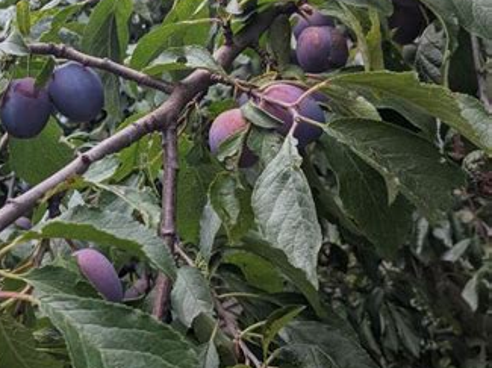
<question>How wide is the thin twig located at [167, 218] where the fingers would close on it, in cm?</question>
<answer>0.8 centimetres.</answer>
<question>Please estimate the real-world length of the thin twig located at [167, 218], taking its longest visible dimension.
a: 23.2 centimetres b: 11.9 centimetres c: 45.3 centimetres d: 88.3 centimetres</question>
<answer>b</answer>
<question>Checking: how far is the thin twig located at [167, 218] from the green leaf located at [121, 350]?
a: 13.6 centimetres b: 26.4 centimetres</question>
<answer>a</answer>
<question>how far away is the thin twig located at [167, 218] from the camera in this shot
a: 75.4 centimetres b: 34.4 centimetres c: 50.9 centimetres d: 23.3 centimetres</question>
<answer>a</answer>
